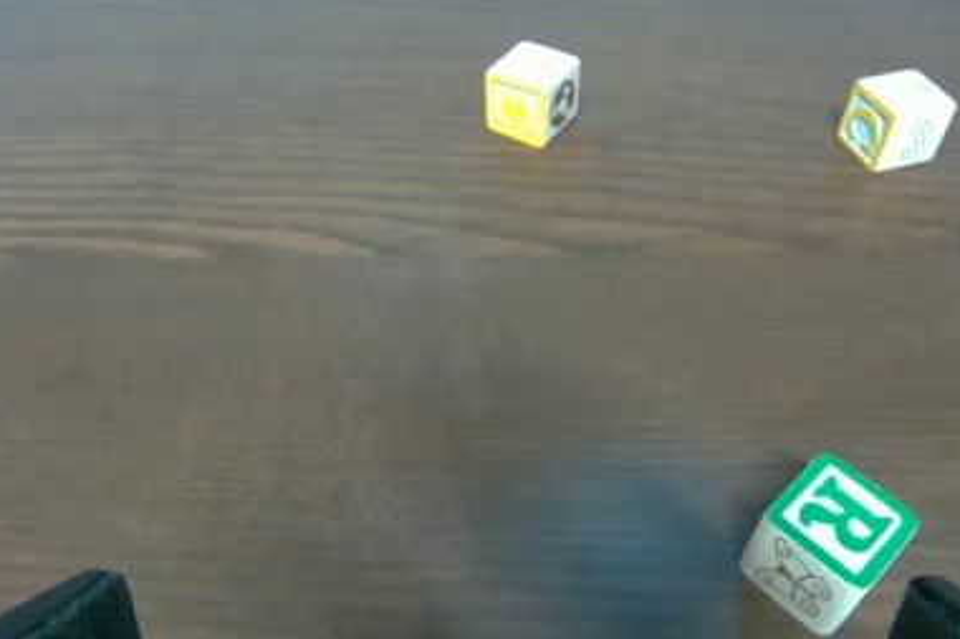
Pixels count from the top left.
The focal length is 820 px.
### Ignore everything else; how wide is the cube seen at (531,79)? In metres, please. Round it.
0.04 metres

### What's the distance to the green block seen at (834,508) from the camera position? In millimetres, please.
210 millimetres

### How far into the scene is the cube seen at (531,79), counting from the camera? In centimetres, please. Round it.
34 centimetres

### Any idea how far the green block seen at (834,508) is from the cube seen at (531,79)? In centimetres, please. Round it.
21 centimetres

